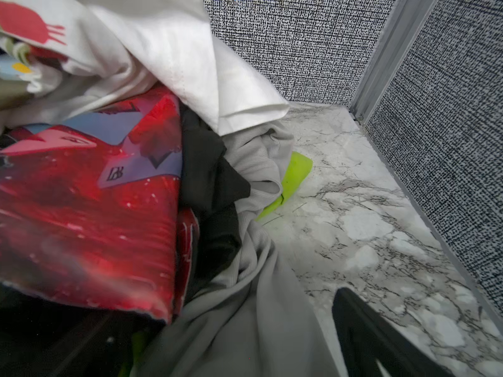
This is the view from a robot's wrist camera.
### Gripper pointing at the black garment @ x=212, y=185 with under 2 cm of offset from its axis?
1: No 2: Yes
1

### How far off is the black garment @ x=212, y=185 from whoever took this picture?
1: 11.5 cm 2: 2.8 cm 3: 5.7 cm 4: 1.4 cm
1

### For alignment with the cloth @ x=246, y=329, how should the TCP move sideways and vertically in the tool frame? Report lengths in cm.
Right: 0.7 cm; down: 1.7 cm.

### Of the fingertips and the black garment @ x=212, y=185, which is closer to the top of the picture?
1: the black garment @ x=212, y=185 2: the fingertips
1

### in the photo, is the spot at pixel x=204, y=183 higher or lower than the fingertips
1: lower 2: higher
2

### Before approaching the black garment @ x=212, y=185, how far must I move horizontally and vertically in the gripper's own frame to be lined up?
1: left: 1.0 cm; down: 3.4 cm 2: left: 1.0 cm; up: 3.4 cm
2

